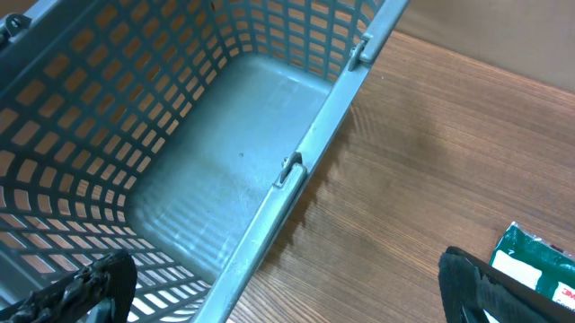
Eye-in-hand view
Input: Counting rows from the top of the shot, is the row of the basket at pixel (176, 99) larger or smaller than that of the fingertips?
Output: smaller
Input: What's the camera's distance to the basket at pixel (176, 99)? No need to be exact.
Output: 18 in
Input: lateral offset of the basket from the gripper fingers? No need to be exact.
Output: 7 in to the left
